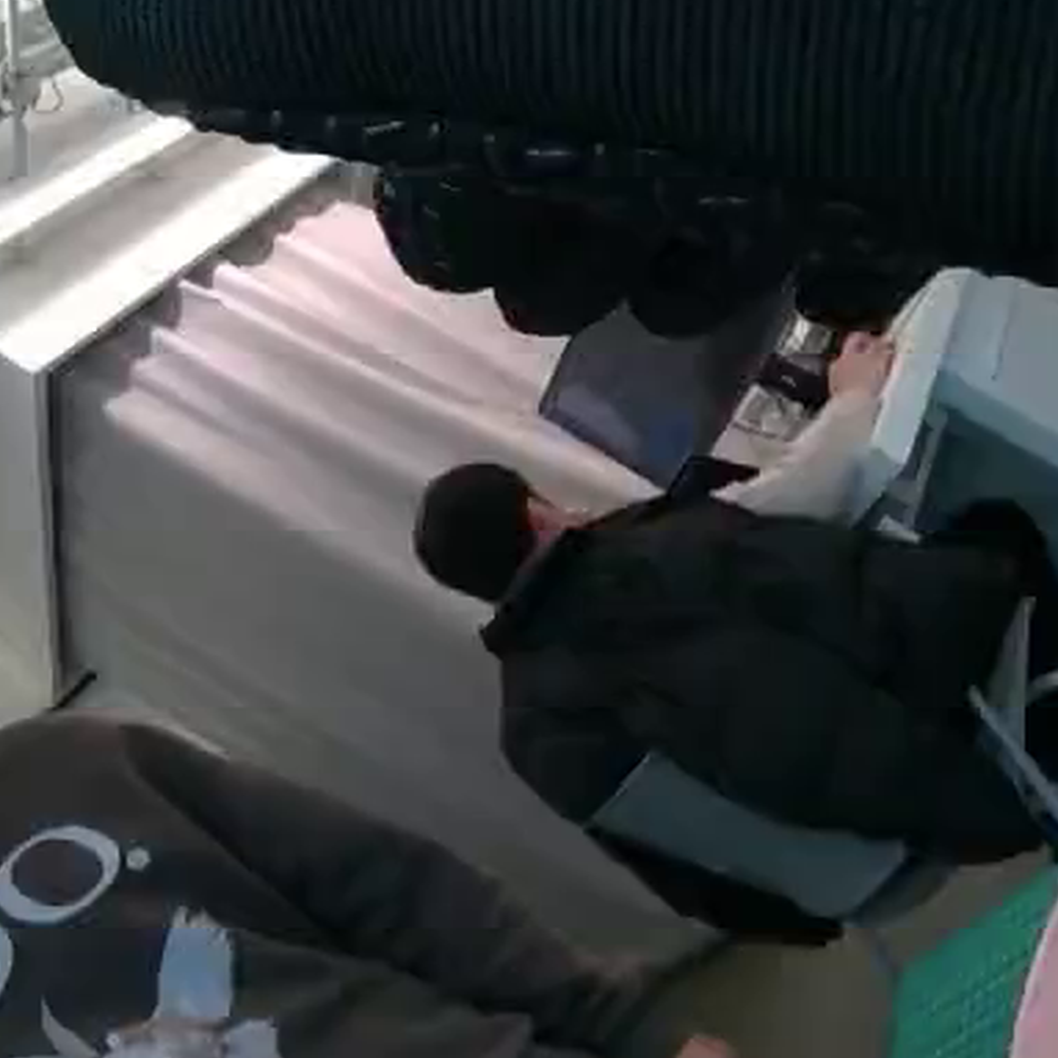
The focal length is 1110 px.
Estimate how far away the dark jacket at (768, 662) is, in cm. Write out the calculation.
Real size ≈ 30.8 cm
Opposite edges: (754, 806), (782, 520)
Size in pixels = √((782 − 754)² + (806 − 520)²) = 287 px
Depth = focal length × real size ÷ size in pixels = 1110 × 30.8 ÷ 287 = 119.1 cm
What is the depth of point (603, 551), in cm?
132.6
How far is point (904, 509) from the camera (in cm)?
140.9
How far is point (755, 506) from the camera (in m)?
1.309
